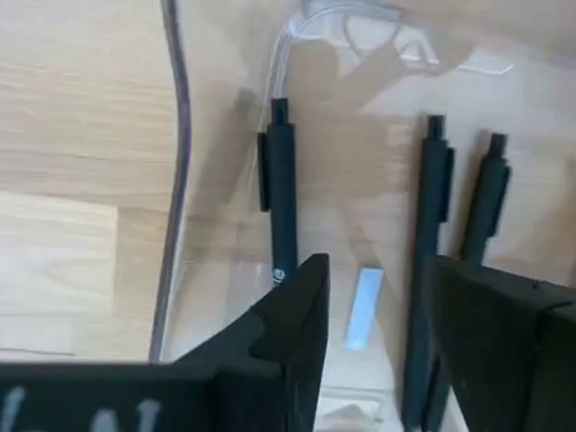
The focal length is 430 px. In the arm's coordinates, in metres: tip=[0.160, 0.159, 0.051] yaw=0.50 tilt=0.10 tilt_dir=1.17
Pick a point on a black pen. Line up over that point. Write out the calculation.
Black pen: at (276, 142)
Going straight down, the gripper lands at: (357, 192)
Error right in the picture ≈ -0.031 m
Error up in the picture ≈ 0.021 m
Picture right, in the arm's axes = (cos(yaw), sin(yaw)) = (cos(0.50), sin(0.50)) = (0.878, 0.479)
Picture up, in the arm's axes = (-sin(yaw), cos(yaw)) = (-0.479, 0.878)
Move = error right × picture right + error up × picture up = -0.031 × (0.878, 0.479) + 0.021 × (-0.479, 0.878) = (-0.037, 0.004) m
Goal = tip + move = (0.160, 0.159) + (-0.037, 0.004) = (0.123, 0.163) m
Length of the move = √((-0.037)² + 0.004²) = 0.037 m
Already lined up (within 0.02 m)? 0.037 ≥ 0.02, so no
